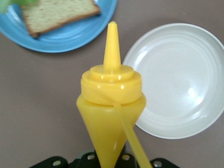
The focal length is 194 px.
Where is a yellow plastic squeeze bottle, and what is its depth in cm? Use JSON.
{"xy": [109, 102], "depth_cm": 11.3}
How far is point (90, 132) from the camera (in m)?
0.117
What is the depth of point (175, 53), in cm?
33.6
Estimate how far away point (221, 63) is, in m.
0.336
